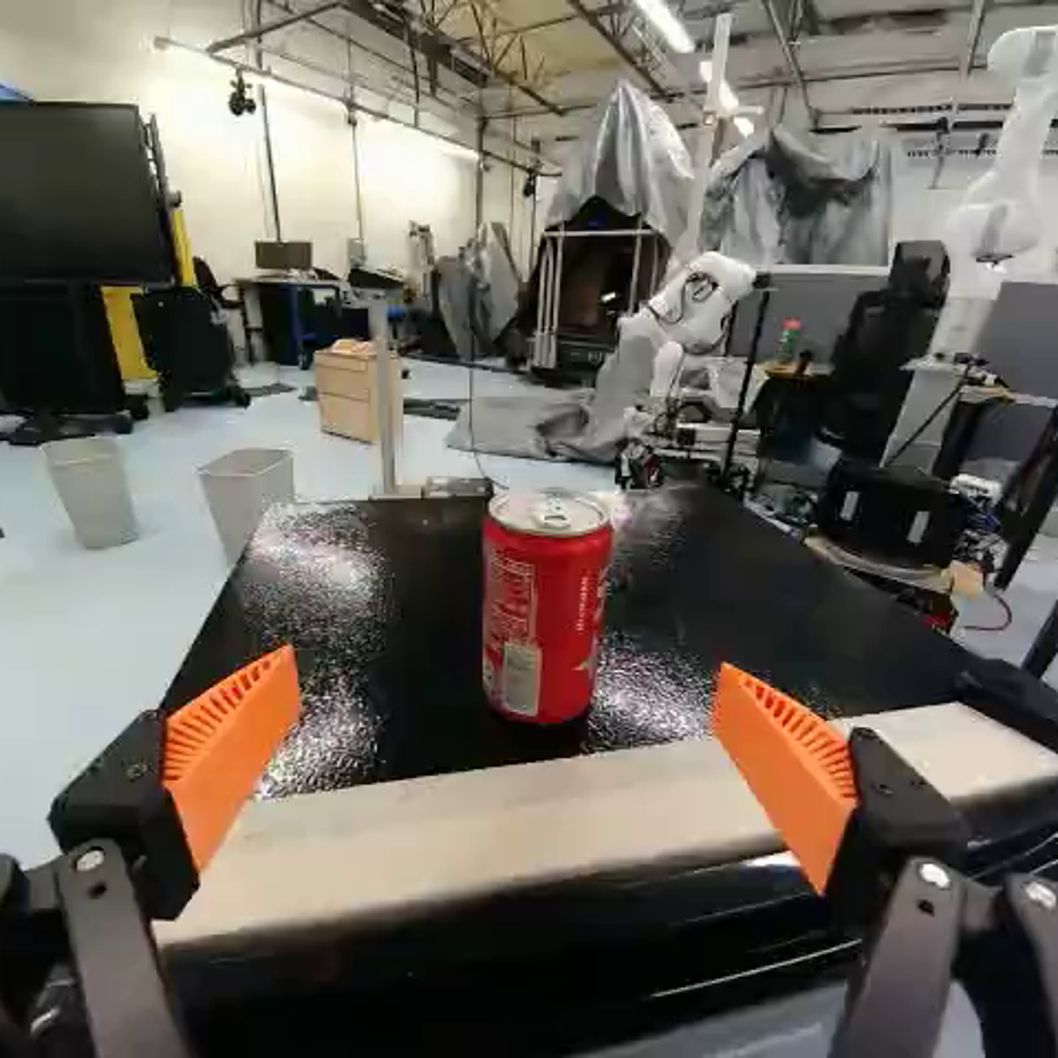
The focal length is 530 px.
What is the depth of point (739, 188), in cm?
300.1
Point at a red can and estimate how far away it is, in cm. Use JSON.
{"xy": [547, 616], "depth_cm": 22.8}
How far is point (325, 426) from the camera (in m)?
3.696
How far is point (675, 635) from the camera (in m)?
0.333
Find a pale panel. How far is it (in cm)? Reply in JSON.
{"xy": [519, 675], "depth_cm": 24.7}
